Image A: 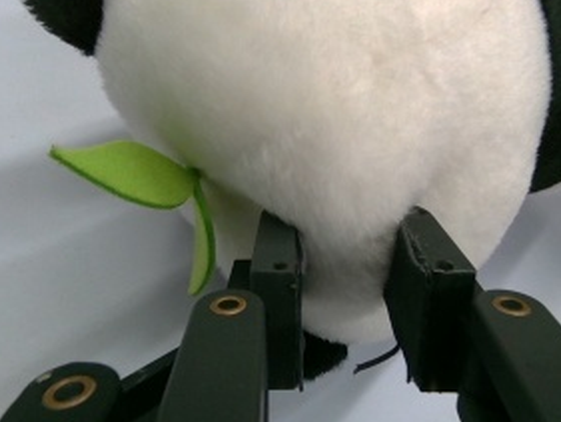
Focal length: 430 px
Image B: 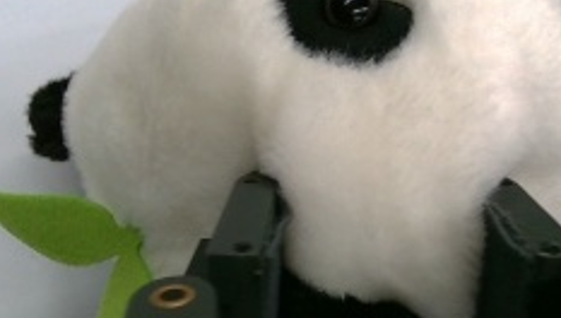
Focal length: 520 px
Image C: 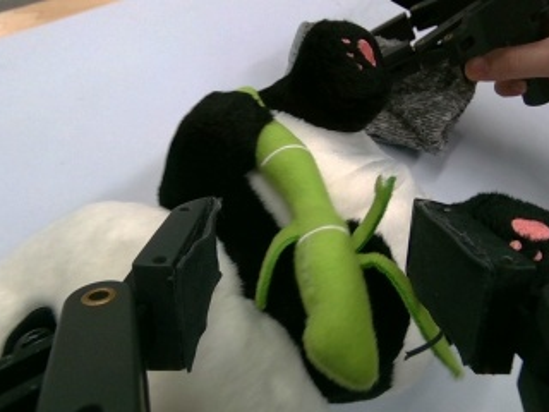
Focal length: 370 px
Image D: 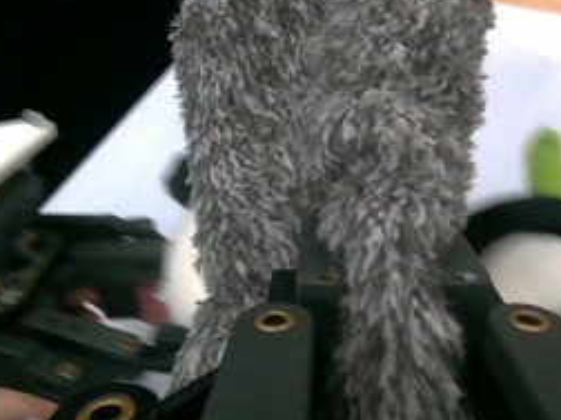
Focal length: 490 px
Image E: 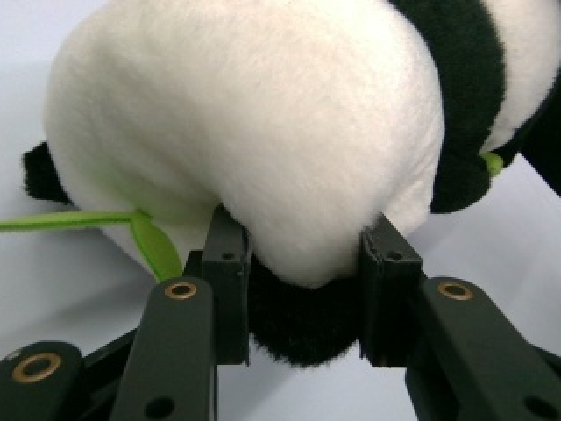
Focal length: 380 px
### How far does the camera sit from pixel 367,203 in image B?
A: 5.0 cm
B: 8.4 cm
B: 8.4 cm

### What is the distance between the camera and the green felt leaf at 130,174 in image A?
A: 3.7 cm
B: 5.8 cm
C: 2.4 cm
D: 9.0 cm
D: 9.0 cm

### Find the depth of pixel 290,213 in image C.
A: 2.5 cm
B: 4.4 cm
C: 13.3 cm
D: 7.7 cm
C: 13.3 cm

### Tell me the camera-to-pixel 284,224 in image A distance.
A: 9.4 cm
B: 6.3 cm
A: 9.4 cm

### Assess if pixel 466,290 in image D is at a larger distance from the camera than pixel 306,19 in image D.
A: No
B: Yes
A: No

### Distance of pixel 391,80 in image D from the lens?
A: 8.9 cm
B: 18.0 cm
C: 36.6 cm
A: 8.9 cm

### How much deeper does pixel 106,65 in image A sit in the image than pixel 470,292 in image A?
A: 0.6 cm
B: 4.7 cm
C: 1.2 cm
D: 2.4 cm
D: 2.4 cm

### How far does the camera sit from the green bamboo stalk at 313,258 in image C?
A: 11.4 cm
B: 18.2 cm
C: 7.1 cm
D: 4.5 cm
A: 11.4 cm

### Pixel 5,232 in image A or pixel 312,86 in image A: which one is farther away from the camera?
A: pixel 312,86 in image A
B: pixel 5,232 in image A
B: pixel 5,232 in image A

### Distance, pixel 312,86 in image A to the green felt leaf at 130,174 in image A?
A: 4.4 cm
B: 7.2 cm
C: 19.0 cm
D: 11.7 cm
A: 4.4 cm

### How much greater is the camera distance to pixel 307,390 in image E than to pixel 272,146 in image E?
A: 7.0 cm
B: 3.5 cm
A: 7.0 cm

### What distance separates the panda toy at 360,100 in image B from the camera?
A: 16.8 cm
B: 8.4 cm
B: 8.4 cm

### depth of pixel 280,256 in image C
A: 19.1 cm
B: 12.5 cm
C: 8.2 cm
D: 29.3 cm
B: 12.5 cm

